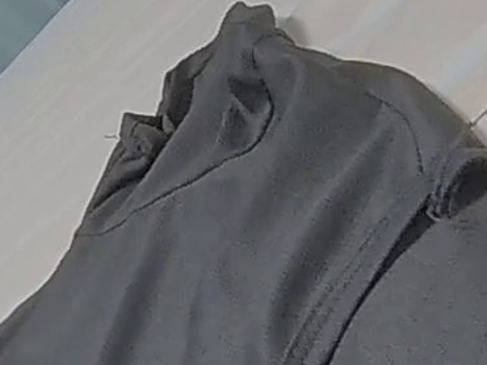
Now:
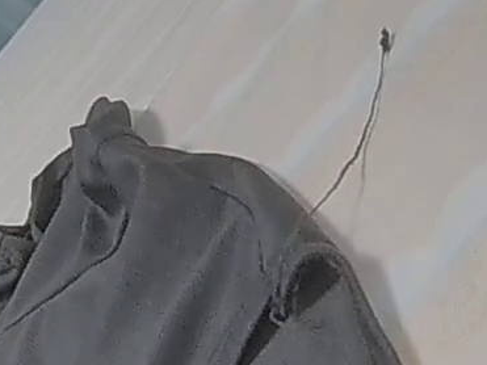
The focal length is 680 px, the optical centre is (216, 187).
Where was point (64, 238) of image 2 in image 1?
[202, 130]
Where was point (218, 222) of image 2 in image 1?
[372, 126]
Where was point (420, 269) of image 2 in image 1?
out of view
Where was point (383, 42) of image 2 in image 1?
out of view
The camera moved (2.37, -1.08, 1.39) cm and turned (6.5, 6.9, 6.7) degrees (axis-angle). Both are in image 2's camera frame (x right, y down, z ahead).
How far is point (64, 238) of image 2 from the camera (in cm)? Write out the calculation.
In image 1: (202, 130)
Lens distortion: small
Corrected for the turn = (202, 130) rotated by (-6.5, -6.9, -6.7) degrees = (118, 214)
Parallax in x = 118 - 64 = 54 px
Pixels from centre = 118 - 216 = -98 px
Depth = (focal length * move right - pixels from centre * move ahead) / parallax = (680 * 2.37 - (-98) * 1.39) / 54 = (1611.6 - (-136.22)) / 54 = 1747.82 / 54 = 32.4 cm
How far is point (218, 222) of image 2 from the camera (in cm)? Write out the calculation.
In image 1: (372, 126)
Lens distortion: small
Corrected for the turn = (372, 126) rotated by (-6.5, -6.9, -6.7) degrees = (284, 191)
Parallax in x = 284 - 218 = 66 px
Pixels from centre = 284 - 216 = 68 px
Depth = (focal length * move right - pixels from centre * move ahead) / parallax = (680 * 2.37 - 68 * 1.39) / 66 = (1611.6 - 94.52) / 66 = 1517.08 / 66 = 23.0 cm
